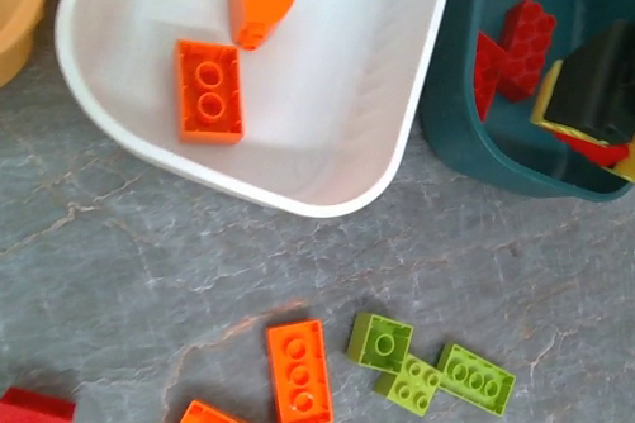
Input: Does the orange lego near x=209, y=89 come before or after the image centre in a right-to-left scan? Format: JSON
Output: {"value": "after"}
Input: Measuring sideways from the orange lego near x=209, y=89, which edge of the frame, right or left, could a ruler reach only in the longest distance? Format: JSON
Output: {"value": "right"}
